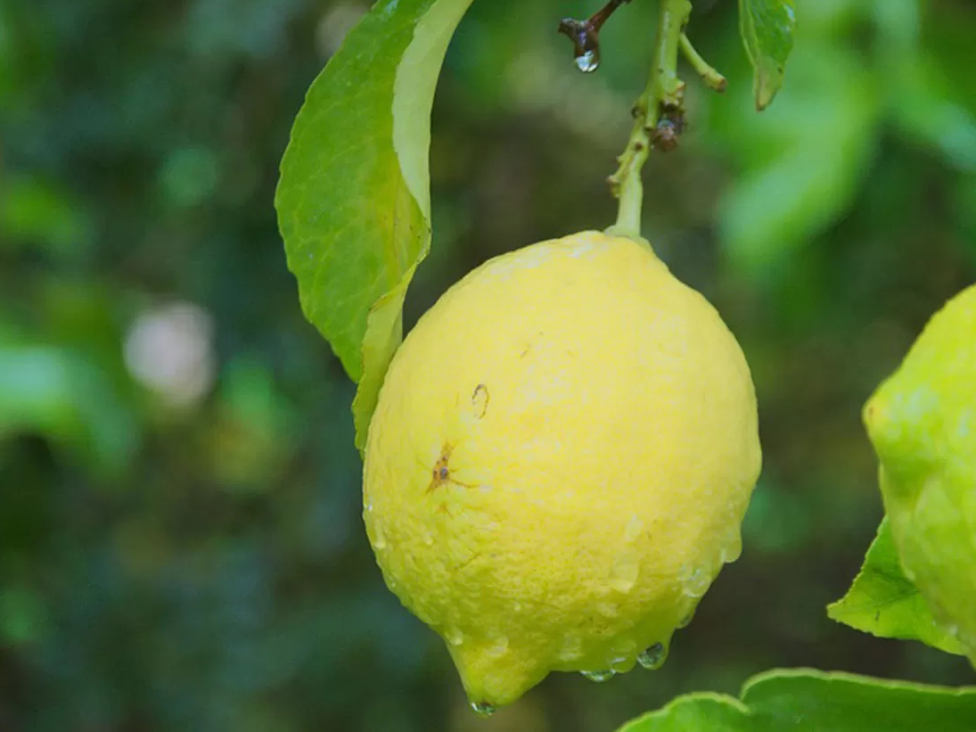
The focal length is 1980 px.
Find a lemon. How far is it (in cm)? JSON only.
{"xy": [560, 461], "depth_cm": 33.5}
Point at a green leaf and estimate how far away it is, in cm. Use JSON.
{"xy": [889, 600], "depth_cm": 38.4}
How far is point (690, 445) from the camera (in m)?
0.34
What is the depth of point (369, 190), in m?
0.38
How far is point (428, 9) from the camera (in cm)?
36.1
